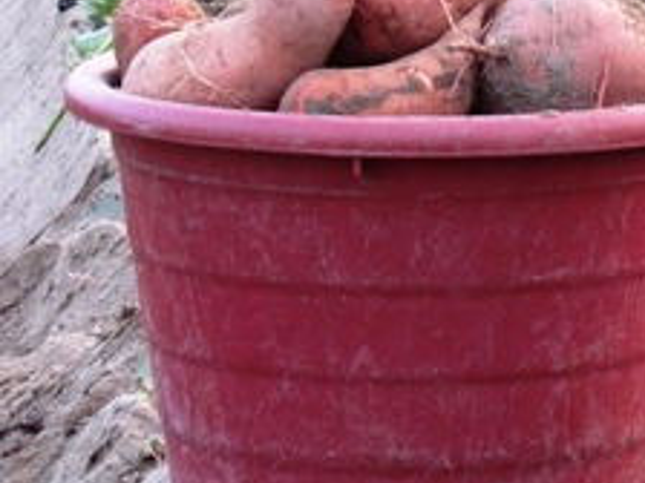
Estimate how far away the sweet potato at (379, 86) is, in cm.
262.5
